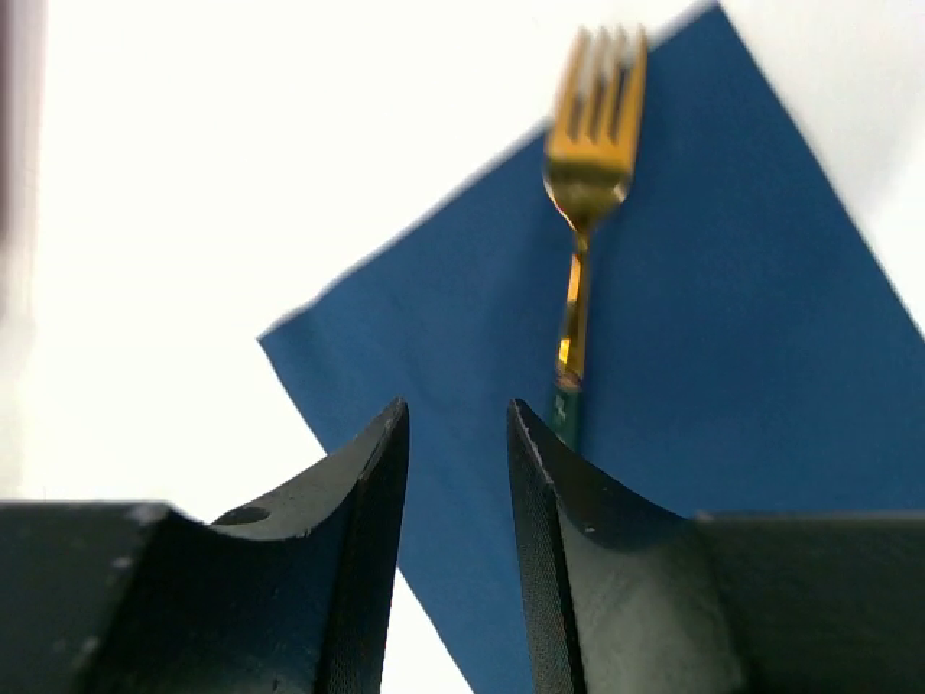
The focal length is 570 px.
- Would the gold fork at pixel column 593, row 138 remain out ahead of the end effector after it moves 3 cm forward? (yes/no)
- yes
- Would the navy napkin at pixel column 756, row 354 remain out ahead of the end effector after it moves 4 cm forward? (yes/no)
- no
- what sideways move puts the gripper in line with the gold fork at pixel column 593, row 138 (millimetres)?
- Should be 41 mm to the right.
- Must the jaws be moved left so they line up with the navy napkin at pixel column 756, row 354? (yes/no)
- no
